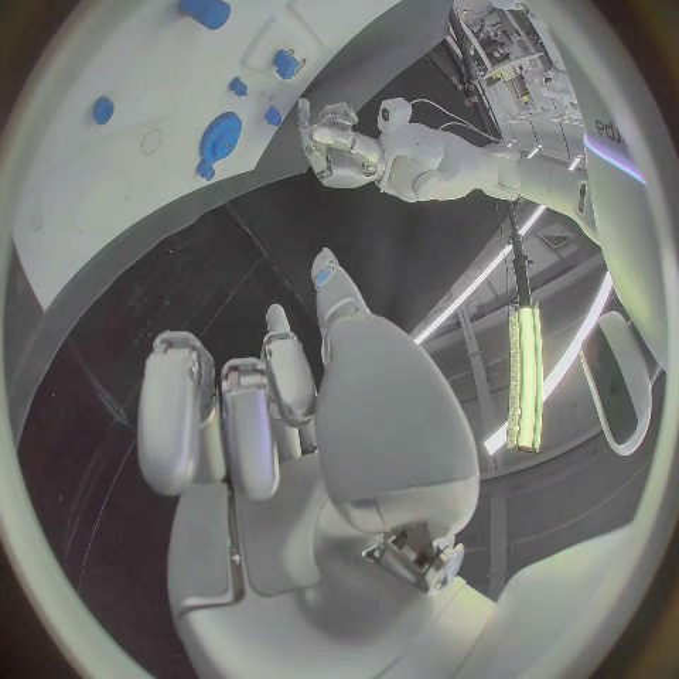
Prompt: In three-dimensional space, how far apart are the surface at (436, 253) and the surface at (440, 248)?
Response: Around 43 mm, point to point.

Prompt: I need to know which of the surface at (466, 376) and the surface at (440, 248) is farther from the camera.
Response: The surface at (466, 376) is further.

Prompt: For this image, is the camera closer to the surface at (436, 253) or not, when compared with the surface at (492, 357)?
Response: yes

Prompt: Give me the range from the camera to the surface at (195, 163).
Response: Maybe 170 mm.

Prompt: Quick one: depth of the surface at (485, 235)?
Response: Maybe 1078 mm.

